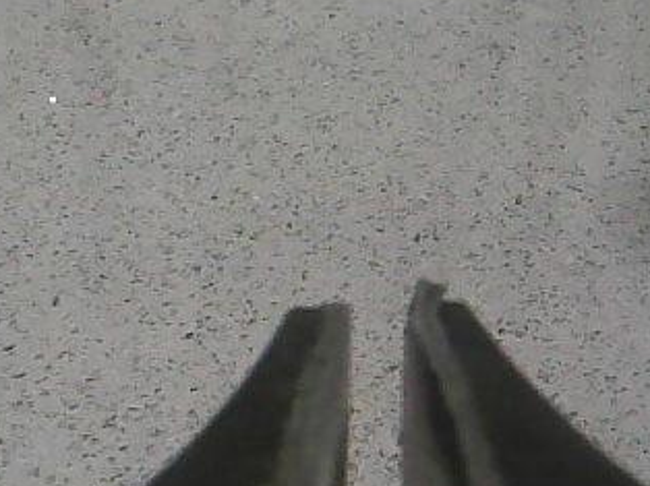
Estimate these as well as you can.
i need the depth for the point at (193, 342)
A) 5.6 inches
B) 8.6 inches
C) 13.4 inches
C)
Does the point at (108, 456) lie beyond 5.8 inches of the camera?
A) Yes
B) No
A)
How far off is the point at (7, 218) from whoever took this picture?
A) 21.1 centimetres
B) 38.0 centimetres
B)
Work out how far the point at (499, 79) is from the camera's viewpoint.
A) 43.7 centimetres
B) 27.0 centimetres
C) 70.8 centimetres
A)
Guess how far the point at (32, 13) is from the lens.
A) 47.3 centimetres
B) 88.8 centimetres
A)
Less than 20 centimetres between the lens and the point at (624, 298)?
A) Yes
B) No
B)
